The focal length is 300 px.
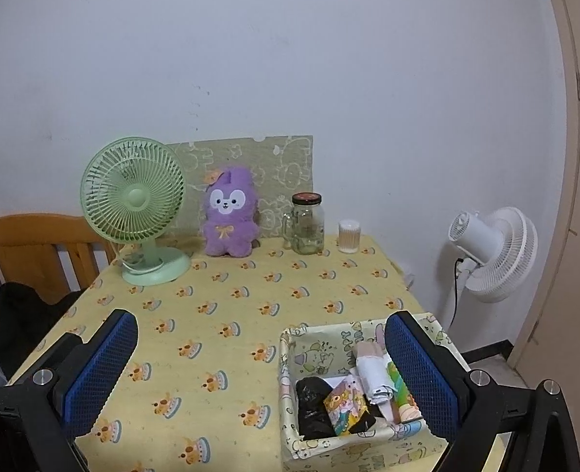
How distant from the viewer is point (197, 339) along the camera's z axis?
0.45 metres

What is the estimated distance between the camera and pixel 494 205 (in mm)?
867

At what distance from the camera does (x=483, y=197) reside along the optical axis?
33.61 inches

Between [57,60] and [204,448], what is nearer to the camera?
[204,448]

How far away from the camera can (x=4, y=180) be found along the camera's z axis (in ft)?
2.25

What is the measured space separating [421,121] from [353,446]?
0.81m

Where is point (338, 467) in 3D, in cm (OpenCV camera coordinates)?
(5.1, 21.7, 21.8)

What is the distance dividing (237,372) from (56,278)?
86.3 centimetres

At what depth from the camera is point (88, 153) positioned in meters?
0.70

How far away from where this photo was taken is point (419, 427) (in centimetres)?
20.1

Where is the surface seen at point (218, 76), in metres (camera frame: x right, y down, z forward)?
(-0.176, -0.408, 0.674)

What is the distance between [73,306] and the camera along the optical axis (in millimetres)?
501

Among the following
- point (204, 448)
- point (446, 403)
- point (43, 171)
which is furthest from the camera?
point (43, 171)

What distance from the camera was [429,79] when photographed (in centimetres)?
70.8

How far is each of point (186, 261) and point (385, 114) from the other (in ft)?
2.13

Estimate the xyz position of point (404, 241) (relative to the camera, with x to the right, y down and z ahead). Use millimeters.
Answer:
(356, 19, 887)

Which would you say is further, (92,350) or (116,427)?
(116,427)

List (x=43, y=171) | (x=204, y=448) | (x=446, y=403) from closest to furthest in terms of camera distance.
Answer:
(x=446, y=403) < (x=204, y=448) < (x=43, y=171)

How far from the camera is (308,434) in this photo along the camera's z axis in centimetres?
25.5

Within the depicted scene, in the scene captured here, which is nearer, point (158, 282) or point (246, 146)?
point (158, 282)

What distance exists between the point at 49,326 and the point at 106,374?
3.279 ft

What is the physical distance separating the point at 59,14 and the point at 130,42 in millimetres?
320

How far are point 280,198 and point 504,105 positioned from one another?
2.695 ft
